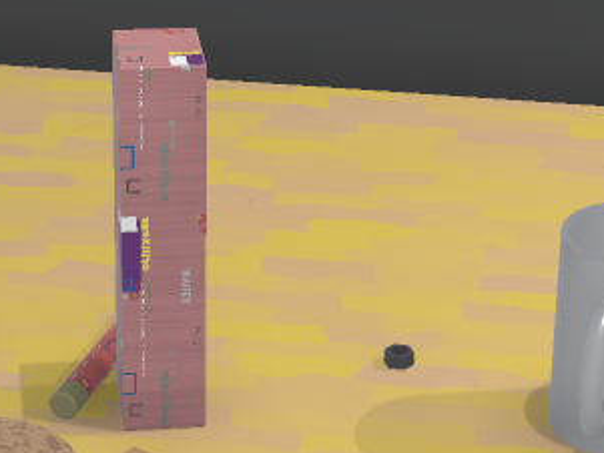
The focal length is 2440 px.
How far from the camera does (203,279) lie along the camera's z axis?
107.5 cm

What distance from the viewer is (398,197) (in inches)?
52.53

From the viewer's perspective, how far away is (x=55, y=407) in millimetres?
1109

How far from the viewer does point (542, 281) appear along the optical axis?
1245 mm

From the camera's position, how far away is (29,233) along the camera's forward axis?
1285mm
